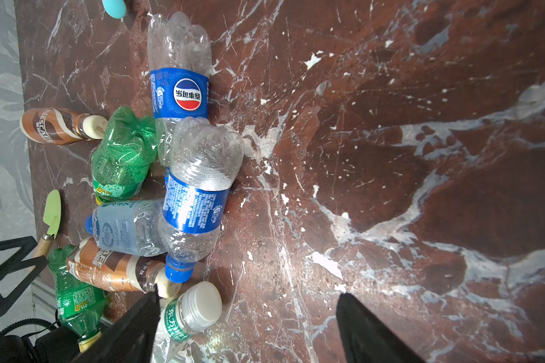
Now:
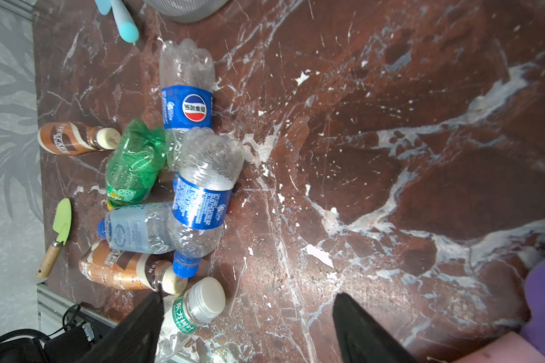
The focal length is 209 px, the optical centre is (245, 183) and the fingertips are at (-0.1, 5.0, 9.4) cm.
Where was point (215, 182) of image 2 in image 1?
[210, 182]
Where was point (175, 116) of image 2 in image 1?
[165, 103]
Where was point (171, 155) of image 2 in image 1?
[162, 148]
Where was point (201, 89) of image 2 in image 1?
[195, 72]
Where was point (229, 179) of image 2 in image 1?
[226, 177]
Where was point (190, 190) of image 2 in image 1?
[182, 190]
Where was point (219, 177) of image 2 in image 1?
[214, 176]
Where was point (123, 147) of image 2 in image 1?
[107, 138]
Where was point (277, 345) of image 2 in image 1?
[278, 356]
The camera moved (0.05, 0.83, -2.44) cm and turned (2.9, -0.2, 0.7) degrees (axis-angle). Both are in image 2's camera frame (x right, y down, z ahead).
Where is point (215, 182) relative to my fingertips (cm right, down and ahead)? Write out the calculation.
Same point in image 1: (210, 182)
Lens distortion: small, but non-square pixels can throw off triangulation
Depth ≈ 19.5 cm
Right of the camera = (x − centre x) × depth ÷ focal length = (215 − 245) × 19.5 ÷ 209 = -2.8 cm
Down from the camera = (y − centre y) × depth ÷ focal length = (182 − 183) × 19.5 ÷ 209 = -0.1 cm
Offset = (right, down, depth) − fingertips = (-2.8, -0.1, 19.5) − (-0.1, 5.0, 9.4) = (-2.7, -5.1, 10.1) cm
Would the fingertips close on that exact spot? no
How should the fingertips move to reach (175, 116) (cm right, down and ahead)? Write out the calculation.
Same point in image 1: (165, 103)
Lens distortion: small
Corrected for the turn = (165, 103) rotated by (-2.9, 0.2, -0.7) degrees = (166, 116)
Disparity in x = 166 − 175 = -9 px, too small to triangulate
Depth ≈ 22.3 cm
Right of the camera ≈ -7.5 cm
Down from the camera ≈ -6.7 cm
Offset = (right, down, depth) − fingertips = (-7.5, -6.7, 22.3) − (-0.1, 5.0, 9.4) = (-7.4, -11.7, 12.9) cm
Would the fingertips close on that exact spot? no
